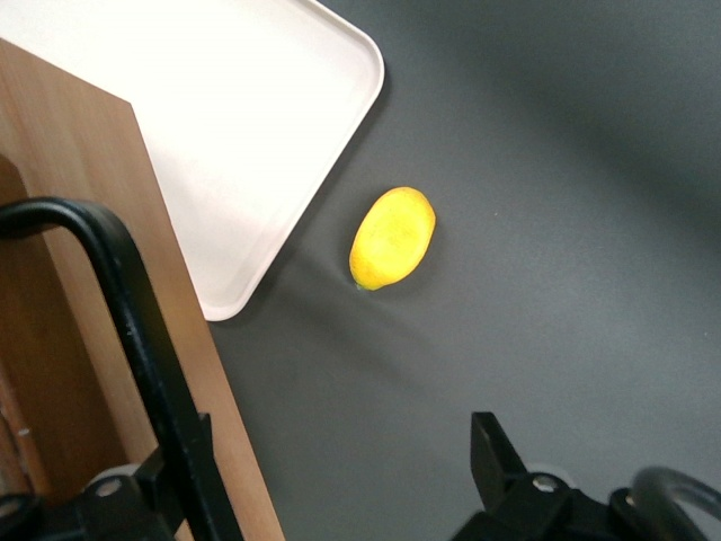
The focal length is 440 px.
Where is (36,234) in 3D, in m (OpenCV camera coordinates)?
(-0.098, -0.011, 0.128)

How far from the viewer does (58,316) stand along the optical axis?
128mm

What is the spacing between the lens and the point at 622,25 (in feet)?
1.098

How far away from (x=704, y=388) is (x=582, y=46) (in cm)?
30.0

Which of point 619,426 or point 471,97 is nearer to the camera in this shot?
point 471,97

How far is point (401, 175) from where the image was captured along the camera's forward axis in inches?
14.17

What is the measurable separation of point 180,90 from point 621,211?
37.7 centimetres

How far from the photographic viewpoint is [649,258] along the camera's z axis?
354 millimetres

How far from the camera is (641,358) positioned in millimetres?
364

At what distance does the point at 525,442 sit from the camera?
14.96 inches

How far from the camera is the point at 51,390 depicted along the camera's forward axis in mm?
119

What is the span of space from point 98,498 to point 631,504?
11.2 centimetres

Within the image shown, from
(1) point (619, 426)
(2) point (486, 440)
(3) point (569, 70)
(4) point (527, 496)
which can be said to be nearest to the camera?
(4) point (527, 496)

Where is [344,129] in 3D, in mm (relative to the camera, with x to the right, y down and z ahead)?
(-18, -117, 356)

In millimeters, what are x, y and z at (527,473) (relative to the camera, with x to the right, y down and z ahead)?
(38, 47, 100)

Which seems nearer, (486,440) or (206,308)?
(486,440)

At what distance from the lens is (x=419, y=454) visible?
0.389 metres

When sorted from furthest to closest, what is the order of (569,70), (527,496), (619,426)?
(619,426)
(569,70)
(527,496)

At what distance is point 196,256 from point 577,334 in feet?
1.093

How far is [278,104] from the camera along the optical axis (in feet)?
1.170

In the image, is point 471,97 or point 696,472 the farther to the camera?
point 696,472

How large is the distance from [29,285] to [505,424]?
14.23 inches

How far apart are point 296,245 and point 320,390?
131mm
